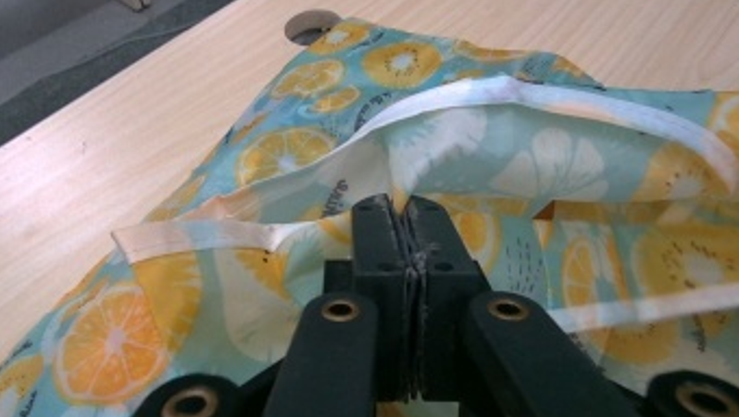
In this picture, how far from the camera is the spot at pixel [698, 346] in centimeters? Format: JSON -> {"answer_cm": 22.1}
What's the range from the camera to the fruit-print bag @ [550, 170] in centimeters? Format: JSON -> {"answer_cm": 15.5}
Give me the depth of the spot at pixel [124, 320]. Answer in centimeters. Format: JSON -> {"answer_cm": 19.5}
